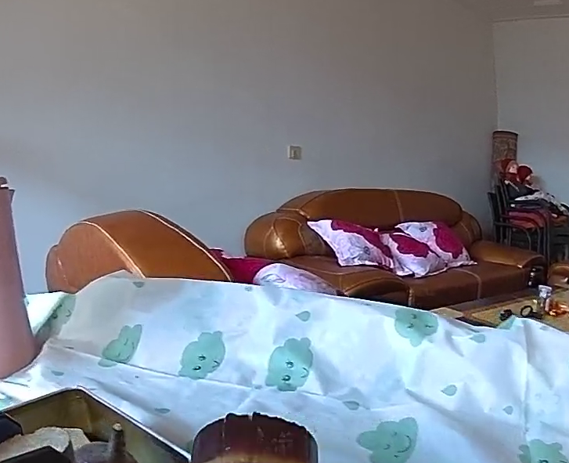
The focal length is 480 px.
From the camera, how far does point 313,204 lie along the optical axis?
3012 millimetres

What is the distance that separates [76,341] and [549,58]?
16.096ft

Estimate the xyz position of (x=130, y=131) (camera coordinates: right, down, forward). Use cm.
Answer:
(-82.8, -58.8, 254.6)

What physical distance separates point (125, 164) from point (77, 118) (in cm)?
38.1

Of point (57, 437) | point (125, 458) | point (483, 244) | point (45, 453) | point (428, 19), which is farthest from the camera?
point (428, 19)

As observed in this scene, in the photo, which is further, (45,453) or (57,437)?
(57,437)

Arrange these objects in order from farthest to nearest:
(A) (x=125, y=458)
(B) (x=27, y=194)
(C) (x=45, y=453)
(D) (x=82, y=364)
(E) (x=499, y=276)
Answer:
(E) (x=499, y=276)
(B) (x=27, y=194)
(D) (x=82, y=364)
(A) (x=125, y=458)
(C) (x=45, y=453)

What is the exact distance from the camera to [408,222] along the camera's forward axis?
3296mm

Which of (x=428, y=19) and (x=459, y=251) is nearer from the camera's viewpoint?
(x=459, y=251)

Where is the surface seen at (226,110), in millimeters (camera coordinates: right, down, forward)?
(-336, -750, 2878)

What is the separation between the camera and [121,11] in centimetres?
246.4

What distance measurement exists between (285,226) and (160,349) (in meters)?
2.34

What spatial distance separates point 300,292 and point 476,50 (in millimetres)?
4672

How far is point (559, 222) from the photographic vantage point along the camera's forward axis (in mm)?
3739

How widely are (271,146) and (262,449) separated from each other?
3041mm

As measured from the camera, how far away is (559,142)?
4010 mm

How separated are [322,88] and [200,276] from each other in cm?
228.0

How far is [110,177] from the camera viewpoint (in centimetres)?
249.6

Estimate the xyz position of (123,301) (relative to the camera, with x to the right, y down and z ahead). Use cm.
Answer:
(-18.6, 7.6, 53.0)

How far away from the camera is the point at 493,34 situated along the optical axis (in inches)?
176.78

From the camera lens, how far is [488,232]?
167.40 inches

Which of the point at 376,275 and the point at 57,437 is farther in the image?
the point at 376,275

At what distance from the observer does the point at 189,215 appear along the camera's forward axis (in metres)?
2.78
